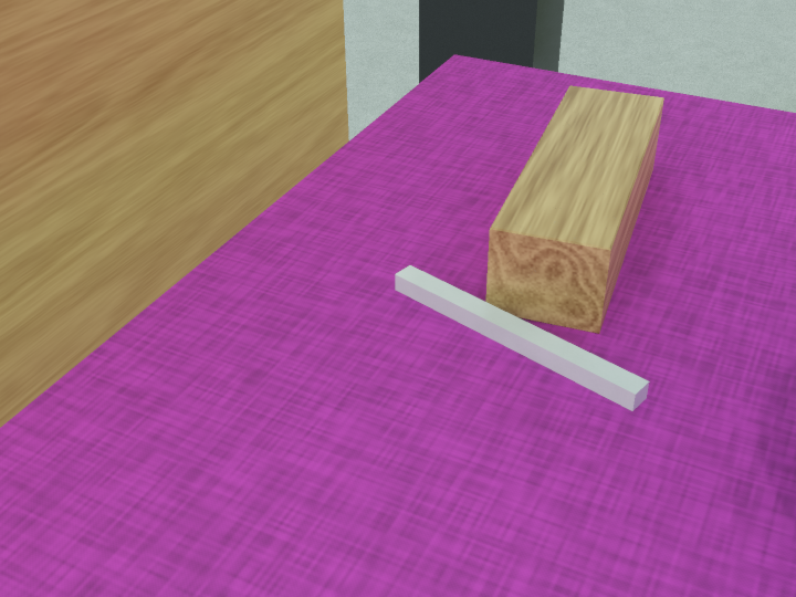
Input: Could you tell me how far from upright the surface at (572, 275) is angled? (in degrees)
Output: 0
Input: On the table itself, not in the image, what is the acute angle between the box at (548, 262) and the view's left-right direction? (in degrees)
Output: 70
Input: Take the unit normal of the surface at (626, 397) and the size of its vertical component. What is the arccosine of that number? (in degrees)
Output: 89
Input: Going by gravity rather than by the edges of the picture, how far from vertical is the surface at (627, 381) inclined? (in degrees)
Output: 89
